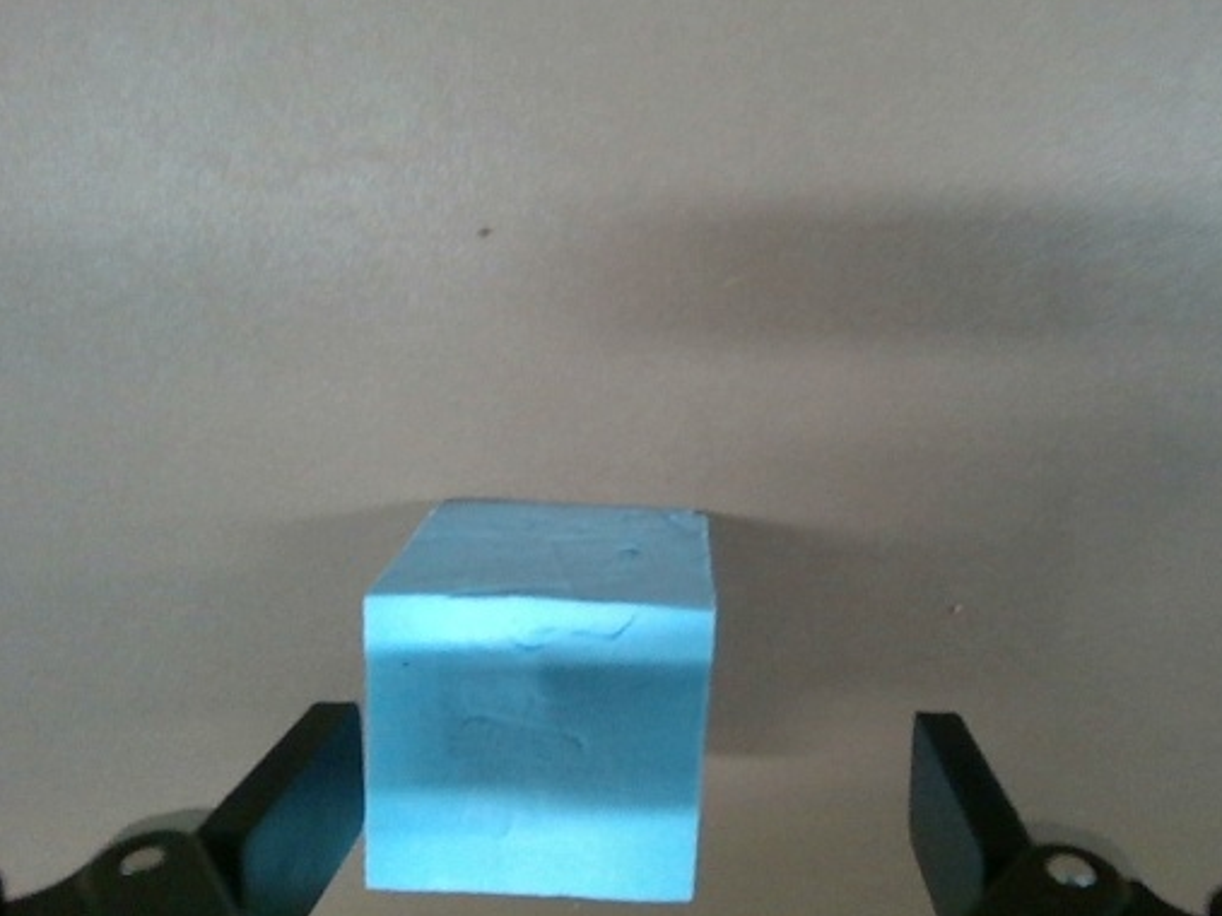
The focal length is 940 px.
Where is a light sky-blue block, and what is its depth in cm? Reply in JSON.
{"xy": [541, 705], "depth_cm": 16.5}
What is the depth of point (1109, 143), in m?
0.209
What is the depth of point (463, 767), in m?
0.166
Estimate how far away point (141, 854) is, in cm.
10.5
